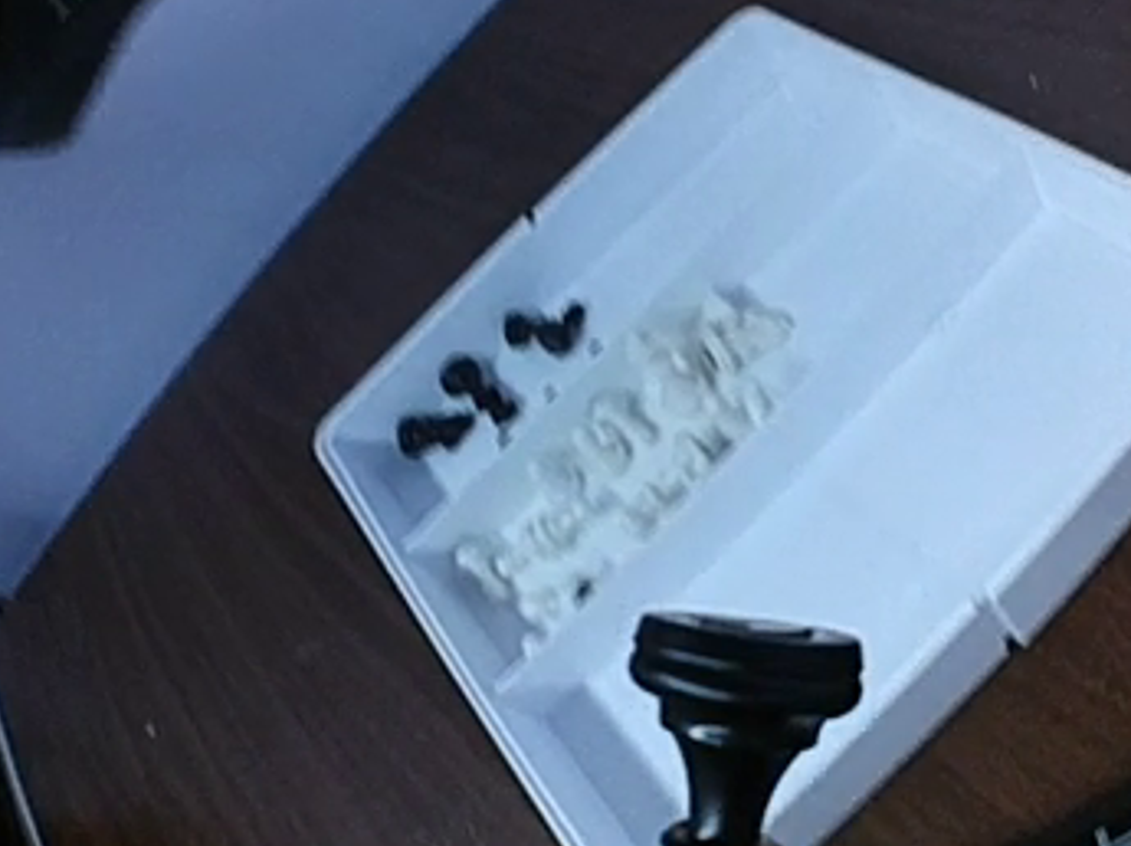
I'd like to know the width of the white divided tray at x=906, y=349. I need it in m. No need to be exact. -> 0.27 m.
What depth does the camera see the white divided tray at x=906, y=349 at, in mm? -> 388 mm.
